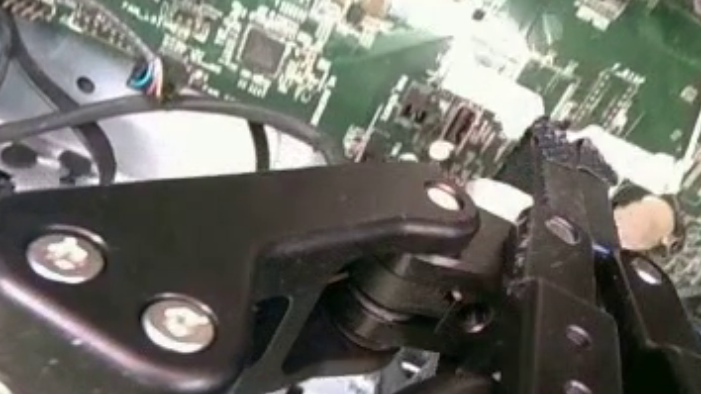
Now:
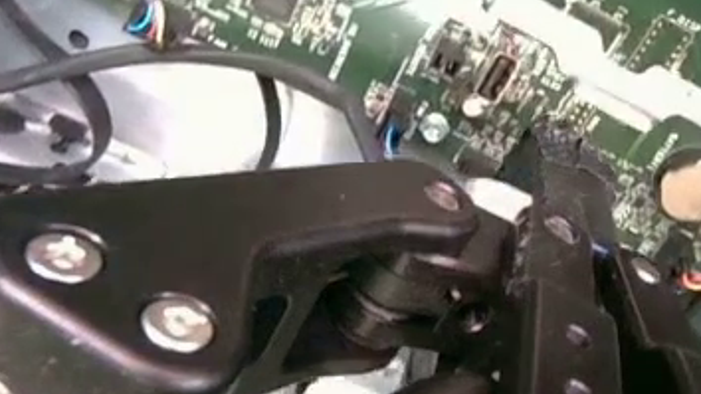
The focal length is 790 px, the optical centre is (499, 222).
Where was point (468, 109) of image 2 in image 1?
[435, 153]
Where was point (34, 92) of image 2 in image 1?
[46, 135]
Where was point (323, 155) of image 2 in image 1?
hidden
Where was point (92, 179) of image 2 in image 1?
hidden
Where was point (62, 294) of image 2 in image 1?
on the gripper
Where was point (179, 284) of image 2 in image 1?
on the gripper
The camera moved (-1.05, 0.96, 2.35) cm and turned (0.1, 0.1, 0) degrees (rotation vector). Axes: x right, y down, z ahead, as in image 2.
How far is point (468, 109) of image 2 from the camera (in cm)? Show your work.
In image 1: (435, 153)
Lens distortion: small
Without the rotation = (435, 153) rotated by (-0.1, -0.1, 0) degrees = (434, 154)
Shift in y = 154 - 109 = 45 px
Pixels from centre = 154 - 222 = -68 px
Depth = (focal length × move down - pixels from centre × move ahead) / shift = (790 × 0.96 - (-68) × 2.35) / 45 = (758.4 - (-159.8)) / 45 = 918.2 / 45 = 20.4 cm
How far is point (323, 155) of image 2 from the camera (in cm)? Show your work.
In image 1: hidden, so can't triangulate
Depth ≈ 24.2 cm
